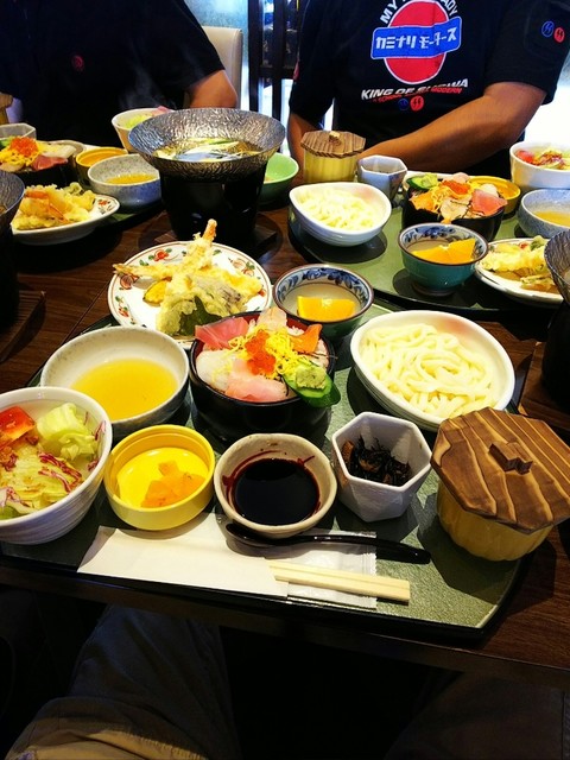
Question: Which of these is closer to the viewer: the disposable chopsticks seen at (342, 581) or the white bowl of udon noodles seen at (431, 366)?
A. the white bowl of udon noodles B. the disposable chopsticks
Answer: B

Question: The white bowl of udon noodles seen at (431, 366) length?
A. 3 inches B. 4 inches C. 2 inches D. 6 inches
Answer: D

